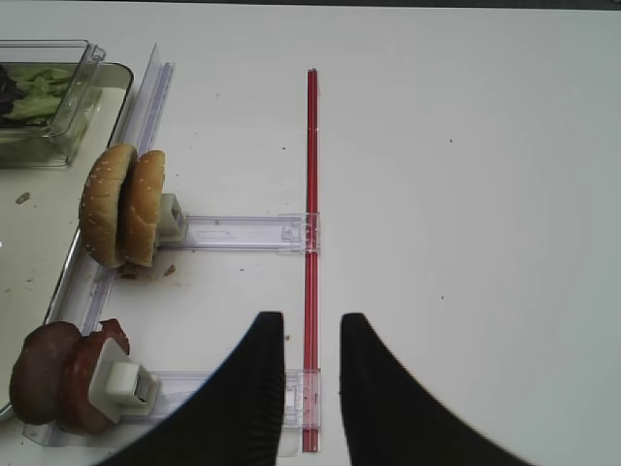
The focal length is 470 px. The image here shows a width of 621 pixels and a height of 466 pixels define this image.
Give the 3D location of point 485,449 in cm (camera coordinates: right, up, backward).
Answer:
(2.3, -3.1, -6.4)

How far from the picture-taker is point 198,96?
47.5 cm

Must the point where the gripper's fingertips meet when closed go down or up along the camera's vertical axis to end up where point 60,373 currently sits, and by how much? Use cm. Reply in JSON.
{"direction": "down", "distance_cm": 6.0}

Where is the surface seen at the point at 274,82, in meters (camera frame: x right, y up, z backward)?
(-0.040, 0.139, -0.485)

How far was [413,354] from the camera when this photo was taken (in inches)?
12.70

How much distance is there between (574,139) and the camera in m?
0.432

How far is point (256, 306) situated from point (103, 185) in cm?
13.2

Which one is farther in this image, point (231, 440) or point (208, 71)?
point (208, 71)

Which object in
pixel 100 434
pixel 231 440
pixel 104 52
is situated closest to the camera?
pixel 231 440

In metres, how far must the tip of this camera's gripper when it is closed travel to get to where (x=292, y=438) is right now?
0.206

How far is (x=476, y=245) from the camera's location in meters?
0.370

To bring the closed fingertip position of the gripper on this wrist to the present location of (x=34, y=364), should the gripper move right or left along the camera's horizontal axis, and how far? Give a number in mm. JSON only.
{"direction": "left", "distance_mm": 151}

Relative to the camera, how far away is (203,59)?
19.94 inches

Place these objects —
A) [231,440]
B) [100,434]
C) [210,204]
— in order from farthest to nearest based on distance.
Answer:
[210,204] → [100,434] → [231,440]

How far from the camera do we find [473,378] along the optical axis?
1.027ft

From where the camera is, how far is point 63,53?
45.7 centimetres

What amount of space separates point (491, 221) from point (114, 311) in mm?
297

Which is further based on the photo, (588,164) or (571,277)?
(588,164)

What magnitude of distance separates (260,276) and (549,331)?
0.209 meters

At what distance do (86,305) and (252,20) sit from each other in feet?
1.188

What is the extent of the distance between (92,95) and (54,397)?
0.996ft

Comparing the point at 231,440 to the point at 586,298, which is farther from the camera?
the point at 586,298

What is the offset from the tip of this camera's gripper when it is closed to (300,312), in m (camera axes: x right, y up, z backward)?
(-0.009, -0.043, -0.221)

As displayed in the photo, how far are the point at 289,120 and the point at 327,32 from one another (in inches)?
5.60

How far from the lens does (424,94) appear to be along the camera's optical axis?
0.471m

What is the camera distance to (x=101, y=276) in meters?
0.365

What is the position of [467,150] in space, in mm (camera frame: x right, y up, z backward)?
(138, 60, -426)
